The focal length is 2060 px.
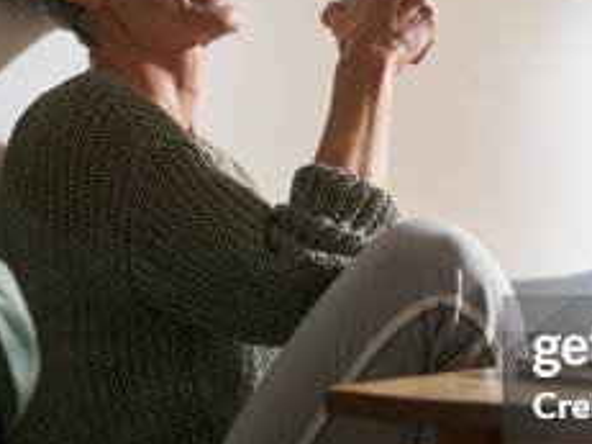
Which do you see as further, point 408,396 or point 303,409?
point 303,409

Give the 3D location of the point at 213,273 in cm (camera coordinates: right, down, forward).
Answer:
(-8, 5, 203)

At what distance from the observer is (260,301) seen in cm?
202

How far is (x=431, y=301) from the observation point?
5.88 ft

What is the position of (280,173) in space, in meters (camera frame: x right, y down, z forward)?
(-0.02, -0.06, 2.64)

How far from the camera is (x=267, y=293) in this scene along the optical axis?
2.01 metres

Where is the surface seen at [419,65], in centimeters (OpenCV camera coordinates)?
(17, -21, 283)

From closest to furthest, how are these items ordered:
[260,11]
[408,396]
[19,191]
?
[408,396] → [19,191] → [260,11]

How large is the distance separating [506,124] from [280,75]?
1.52 ft

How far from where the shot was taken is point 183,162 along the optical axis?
207 centimetres

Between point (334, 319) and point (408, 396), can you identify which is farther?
point (334, 319)

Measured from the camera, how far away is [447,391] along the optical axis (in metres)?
1.51

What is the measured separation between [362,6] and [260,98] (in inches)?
12.2

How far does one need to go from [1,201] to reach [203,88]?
1.51 feet

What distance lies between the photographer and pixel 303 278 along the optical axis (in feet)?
6.58

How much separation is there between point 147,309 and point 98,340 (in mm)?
58

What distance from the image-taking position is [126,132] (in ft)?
6.84

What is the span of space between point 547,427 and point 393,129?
1383 mm

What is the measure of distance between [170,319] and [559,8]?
1143mm

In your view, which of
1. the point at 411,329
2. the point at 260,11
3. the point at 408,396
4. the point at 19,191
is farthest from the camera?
the point at 260,11

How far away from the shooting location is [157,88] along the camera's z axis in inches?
91.7

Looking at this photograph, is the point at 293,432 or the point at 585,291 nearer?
the point at 293,432

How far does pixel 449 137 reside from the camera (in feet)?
9.45
